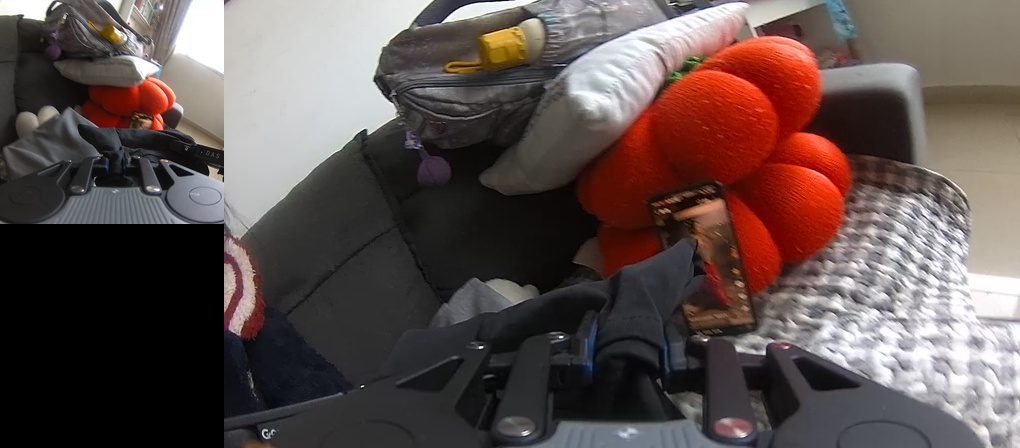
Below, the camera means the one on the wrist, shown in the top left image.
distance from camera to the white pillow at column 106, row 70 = 39 centimetres
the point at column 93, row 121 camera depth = 47 centimetres
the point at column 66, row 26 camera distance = 31 centimetres
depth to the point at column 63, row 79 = 49 centimetres
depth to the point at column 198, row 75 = 169 centimetres
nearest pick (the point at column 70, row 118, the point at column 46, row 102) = the point at column 70, row 118
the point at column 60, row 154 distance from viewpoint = 21 centimetres
